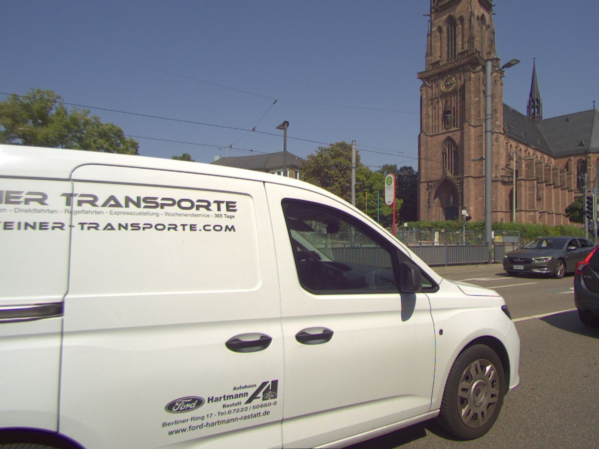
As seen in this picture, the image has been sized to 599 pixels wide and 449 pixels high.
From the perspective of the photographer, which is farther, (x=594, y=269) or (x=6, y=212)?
(x=594, y=269)

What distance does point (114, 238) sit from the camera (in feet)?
5.13

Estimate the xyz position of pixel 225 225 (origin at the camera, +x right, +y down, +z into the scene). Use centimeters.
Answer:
(-36, 0, 181)

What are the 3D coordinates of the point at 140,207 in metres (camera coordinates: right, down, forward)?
(-0.73, -0.08, 1.73)

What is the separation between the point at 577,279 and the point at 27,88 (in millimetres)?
6577

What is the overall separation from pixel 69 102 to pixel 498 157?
80295 mm

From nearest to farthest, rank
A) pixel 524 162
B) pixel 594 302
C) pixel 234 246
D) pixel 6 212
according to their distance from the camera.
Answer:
pixel 6 212, pixel 234 246, pixel 594 302, pixel 524 162

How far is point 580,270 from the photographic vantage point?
534 cm

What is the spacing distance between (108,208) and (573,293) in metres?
6.32

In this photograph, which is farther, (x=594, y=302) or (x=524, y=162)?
(x=524, y=162)

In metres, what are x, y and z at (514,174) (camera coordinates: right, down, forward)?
(40.94, -9.03, 68.52)

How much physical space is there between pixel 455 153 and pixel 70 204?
74.4 m

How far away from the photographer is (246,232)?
1936 millimetres

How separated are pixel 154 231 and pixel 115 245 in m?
0.17

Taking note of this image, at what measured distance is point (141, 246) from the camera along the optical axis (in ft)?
5.22

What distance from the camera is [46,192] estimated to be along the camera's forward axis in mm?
1591

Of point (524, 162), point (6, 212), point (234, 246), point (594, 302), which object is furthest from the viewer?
point (524, 162)

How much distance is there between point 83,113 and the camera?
1.65 meters

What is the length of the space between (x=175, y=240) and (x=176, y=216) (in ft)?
0.38

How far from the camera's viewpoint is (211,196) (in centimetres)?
185

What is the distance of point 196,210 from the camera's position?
5.87 feet

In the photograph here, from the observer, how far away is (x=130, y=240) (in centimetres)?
159

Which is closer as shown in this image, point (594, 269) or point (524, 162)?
point (594, 269)
